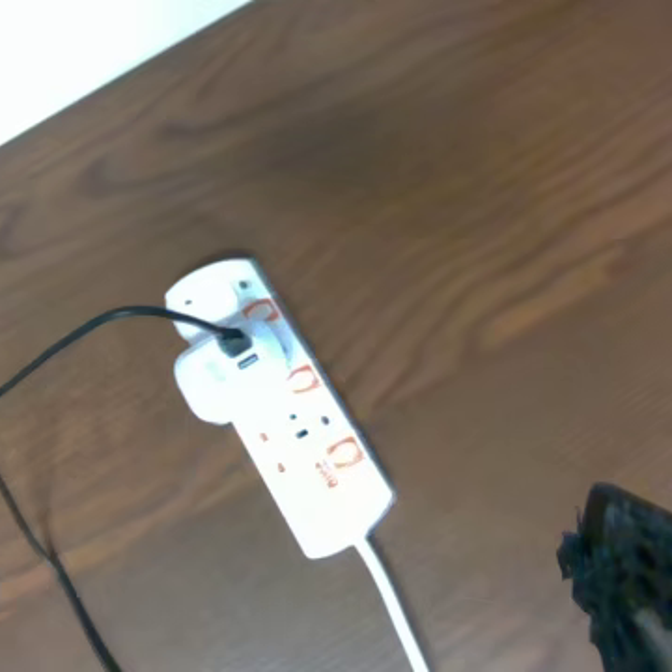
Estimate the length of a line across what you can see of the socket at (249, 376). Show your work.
True size ≈ 20.5 cm
Endpoints: (188, 277), (352, 544)
Apparent size = √((352 − 188)² + (544 − 277)²) = 313 px
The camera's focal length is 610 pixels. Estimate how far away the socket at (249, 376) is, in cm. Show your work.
Distance from the camera = focal length × true size / apparent size = 610 × 20.5 / 313 = 40.0 cm
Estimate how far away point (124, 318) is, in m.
0.458
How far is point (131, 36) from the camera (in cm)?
49.4
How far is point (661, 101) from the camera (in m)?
0.437
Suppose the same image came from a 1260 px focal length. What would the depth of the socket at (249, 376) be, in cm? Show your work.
Distance from the camera = focal length × true size / apparent size = 1260 × 20.5 / 313 = 82.5 cm
